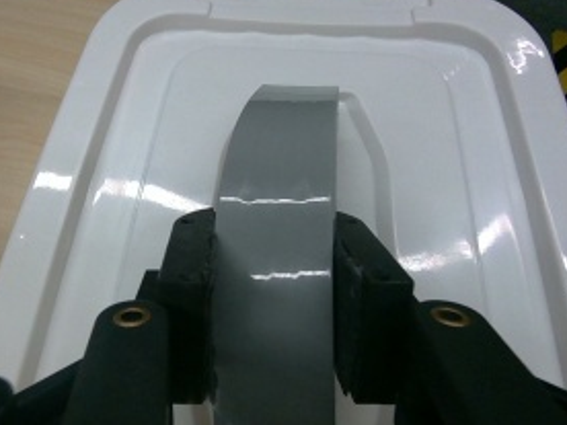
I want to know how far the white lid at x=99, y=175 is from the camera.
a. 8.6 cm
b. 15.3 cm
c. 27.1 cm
b
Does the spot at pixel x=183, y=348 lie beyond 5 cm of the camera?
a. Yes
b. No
a
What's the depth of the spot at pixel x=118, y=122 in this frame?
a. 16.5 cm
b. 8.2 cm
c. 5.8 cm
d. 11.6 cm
a
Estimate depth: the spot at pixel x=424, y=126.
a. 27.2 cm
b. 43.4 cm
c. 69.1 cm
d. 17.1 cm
d
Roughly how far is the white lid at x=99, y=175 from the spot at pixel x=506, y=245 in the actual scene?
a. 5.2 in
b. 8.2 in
a
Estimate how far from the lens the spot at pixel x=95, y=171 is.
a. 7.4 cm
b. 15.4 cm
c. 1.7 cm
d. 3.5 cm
b
